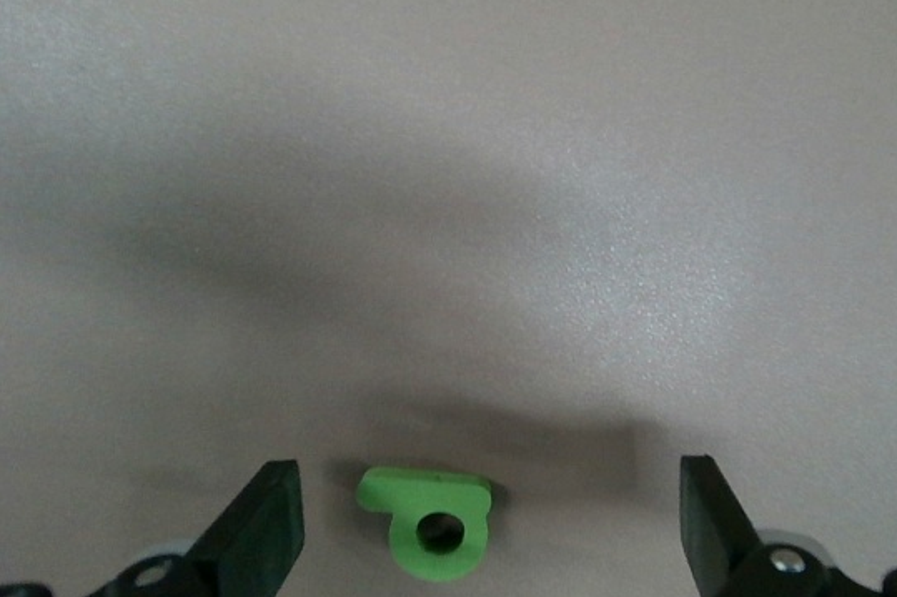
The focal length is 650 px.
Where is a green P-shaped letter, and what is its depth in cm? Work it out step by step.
Position in the image: (440, 508)
Edges: (415, 576), (426, 471)
Apparent size = sqrt((426 - 415)^2 + (576 - 471)^2) = 106 px
Physical size: about 2.5 cm
Depth = focal length * physical size / apparent size = 650 * 2.5 / 106 = 15.3 cm
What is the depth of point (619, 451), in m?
0.17
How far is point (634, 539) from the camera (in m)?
0.17
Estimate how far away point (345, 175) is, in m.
0.16
